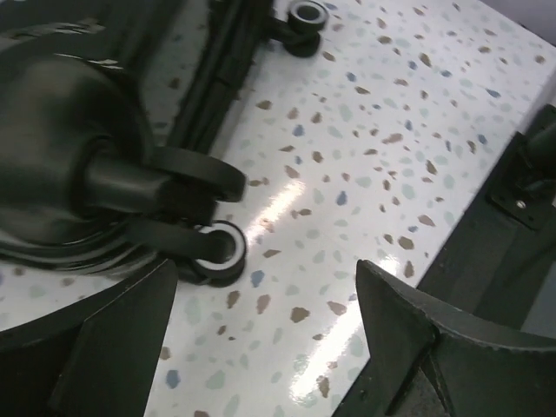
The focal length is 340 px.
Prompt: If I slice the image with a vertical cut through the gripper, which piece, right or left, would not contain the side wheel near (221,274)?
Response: Right.

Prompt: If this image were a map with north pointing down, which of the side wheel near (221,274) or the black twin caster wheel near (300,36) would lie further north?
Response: The side wheel.

